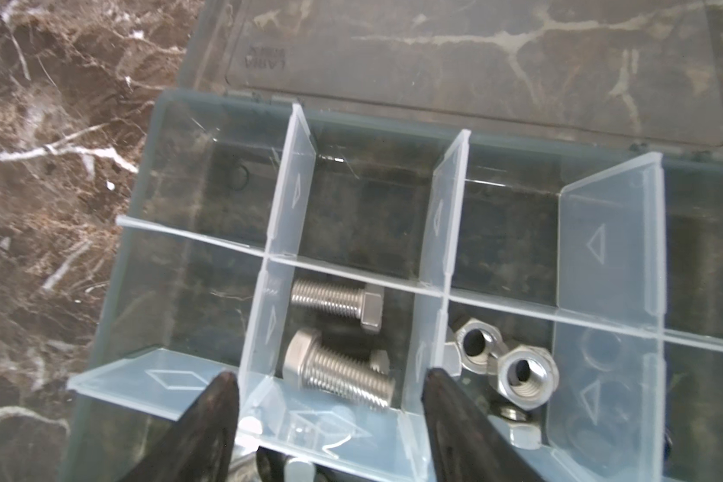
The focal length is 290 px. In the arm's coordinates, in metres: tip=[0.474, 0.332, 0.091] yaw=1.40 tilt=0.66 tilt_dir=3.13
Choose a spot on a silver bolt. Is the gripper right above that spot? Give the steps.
Silver bolt: pixel (316, 367)
Spot straight below the gripper: (348, 341)
Offset right in the image ≈ -0.015 m
Offset up in the image ≈ -0.009 m
Image right, in the arm's axes = (cos(yaw), sin(yaw)) = (cos(1.40), sin(1.40)) = (0.170, 0.985)
Image up, in the arm's axes = (-sin(yaw), cos(yaw)) = (-0.985, 0.170)
Move = offset right × image right + offset up × image up = -0.015 × (0.170, 0.985) + (-0.009) × (-0.985, 0.170) = (0.006, -0.016) m
Target = tip + move = (0.474, 0.332) + (0.006, -0.016) = (0.480, 0.316) m
Distance to move = √(0.006² + (-0.016)²) = 0.017 m
Lined up (within 0.02 m)? 0.017 < 0.02, so yes
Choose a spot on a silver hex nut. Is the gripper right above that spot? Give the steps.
Silver hex nut: pixel (524, 370)
Spot straight below the gripper: (348, 341)
Offset right in the image ≈ 0.084 m
Offset up in the image ≈ -0.007 m
Image right, in the arm's axes = (cos(yaw), sin(yaw)) = (cos(1.40), sin(1.40)) = (0.170, 0.985)
Image up, in the arm's axes = (-sin(yaw), cos(yaw)) = (-0.985, 0.170)
Move = offset right × image right + offset up × image up = 0.084 × (0.170, 0.985) + (-0.007) × (-0.985, 0.170) = (0.021, 0.082) m
Target = tip + move = (0.474, 0.332) + (0.021, 0.082) = (0.495, 0.414) m
Distance to move = √(0.021² + 0.082²) = 0.085 m
Lined up (within 0.02 m)? 0.085 ≥ 0.02, so no
